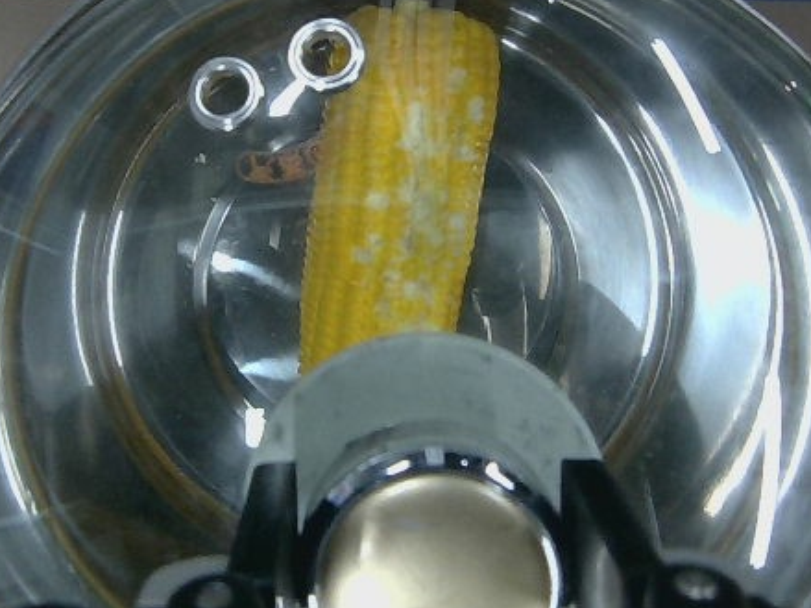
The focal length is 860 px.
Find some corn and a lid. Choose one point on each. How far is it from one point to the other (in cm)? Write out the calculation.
Corn: pixel (407, 133), depth ~ 24.7 cm
Lid: pixel (390, 100), depth ~ 24.7 cm
Offset in the image plane ~ 1.1 cm
Depth offset = 24.7 - 24.7 = 0.0 cm
Total distance = sqrt(offset in the image plane**2 + depth offset**2) = sqrt(1.1**2 + 0.0**2) = 1.1 cm
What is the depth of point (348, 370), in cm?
16.9
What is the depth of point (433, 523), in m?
0.140
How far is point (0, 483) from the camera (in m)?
0.220
